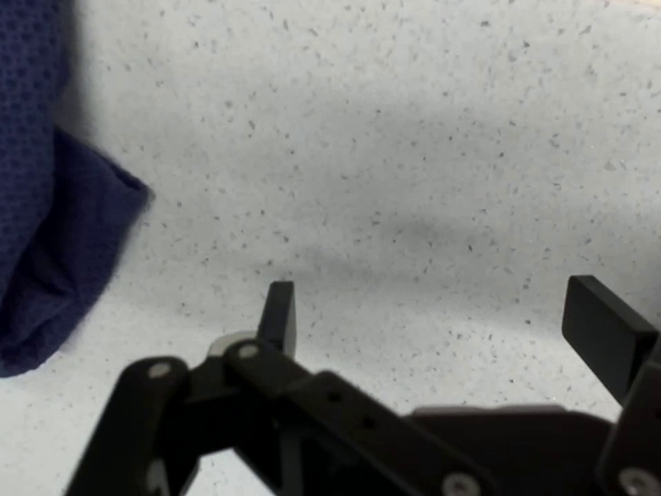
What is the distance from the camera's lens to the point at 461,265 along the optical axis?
21.4 centimetres

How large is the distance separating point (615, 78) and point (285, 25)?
121mm

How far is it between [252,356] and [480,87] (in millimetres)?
133

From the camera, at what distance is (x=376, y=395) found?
246 millimetres

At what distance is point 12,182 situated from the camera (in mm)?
183

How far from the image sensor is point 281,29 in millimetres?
191

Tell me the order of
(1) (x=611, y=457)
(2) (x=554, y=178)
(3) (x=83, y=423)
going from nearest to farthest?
1. (1) (x=611, y=457)
2. (2) (x=554, y=178)
3. (3) (x=83, y=423)

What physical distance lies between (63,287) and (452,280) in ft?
0.568

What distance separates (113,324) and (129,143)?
9.3 cm

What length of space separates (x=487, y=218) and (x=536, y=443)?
0.418 feet

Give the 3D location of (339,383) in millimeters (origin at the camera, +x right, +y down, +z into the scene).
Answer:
(2, 26, 97)

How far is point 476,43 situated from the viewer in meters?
0.182

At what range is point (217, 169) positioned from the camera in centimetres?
21.5

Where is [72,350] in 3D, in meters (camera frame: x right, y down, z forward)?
(-0.134, 0.053, 0.264)

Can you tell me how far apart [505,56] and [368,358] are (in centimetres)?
14.1

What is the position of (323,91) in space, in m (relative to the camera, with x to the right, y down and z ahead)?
(-0.003, -0.061, 0.196)

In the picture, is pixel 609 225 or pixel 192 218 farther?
pixel 192 218

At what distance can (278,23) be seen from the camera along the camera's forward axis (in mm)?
190

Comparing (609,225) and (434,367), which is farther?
(434,367)

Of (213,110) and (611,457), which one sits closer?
(611,457)

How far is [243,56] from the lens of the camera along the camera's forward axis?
0.196 metres

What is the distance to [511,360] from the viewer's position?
227 mm

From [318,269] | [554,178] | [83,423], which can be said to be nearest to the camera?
[554,178]
